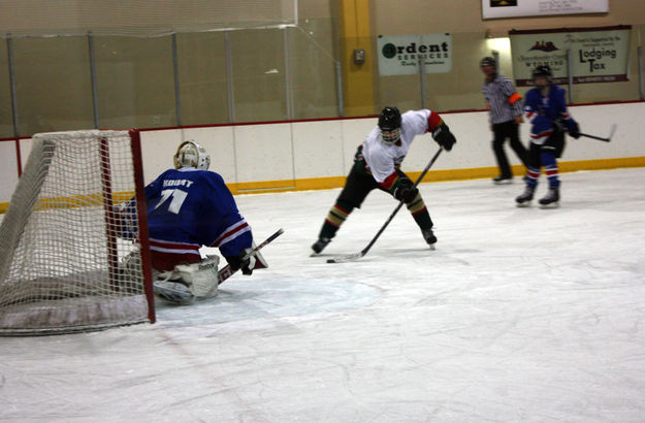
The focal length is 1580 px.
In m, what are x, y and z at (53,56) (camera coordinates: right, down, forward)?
(-3.03, -1.75, 17.79)

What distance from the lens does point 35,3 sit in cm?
1866

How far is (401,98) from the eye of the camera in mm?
18917

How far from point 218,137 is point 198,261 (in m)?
10.6

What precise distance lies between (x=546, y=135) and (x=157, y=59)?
6.63 meters

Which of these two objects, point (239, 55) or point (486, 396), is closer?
point (486, 396)

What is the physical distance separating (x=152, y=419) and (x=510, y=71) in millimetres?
15341

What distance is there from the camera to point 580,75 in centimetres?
1907

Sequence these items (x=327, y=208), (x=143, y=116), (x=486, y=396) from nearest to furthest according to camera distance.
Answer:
(x=486, y=396) < (x=327, y=208) < (x=143, y=116)

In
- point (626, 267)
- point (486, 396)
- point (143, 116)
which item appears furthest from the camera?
point (143, 116)

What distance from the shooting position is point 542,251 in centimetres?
906

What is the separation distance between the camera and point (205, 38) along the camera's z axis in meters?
18.3

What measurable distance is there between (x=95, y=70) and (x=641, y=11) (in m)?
8.36

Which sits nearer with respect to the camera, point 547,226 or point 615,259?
point 615,259

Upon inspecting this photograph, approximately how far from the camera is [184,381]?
193 inches

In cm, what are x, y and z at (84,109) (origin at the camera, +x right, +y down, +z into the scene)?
(-271, -116, 1799)

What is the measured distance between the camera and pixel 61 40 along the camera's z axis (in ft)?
58.0

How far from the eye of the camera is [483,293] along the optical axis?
703cm

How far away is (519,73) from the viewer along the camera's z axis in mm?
19216

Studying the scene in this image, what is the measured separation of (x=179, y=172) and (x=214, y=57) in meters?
11.2

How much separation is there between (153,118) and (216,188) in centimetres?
1115

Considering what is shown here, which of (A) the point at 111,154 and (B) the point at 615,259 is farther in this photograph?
(B) the point at 615,259

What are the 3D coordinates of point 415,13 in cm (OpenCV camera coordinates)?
(126, -268, 2148)
